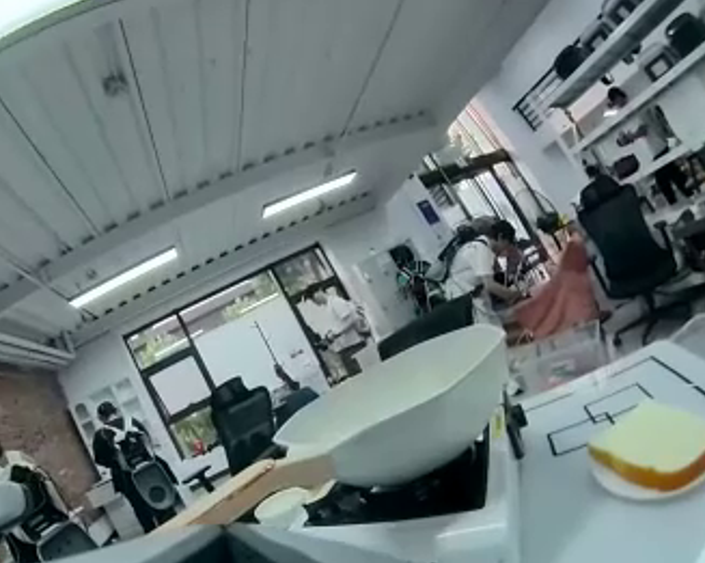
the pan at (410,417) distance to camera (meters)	0.3
